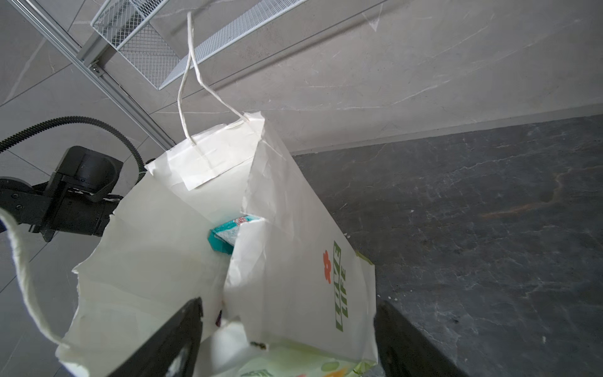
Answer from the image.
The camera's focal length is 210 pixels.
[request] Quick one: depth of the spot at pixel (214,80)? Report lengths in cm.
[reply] 52.6 centimeters
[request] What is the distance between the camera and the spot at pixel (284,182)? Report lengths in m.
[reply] 0.150 meters
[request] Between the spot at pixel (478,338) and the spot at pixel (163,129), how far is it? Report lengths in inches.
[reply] 36.2 inches
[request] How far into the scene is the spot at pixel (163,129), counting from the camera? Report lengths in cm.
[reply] 76.5 centimeters
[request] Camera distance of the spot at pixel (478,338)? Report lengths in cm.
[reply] 22.4 centimeters
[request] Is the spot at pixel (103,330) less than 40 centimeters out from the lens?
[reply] yes
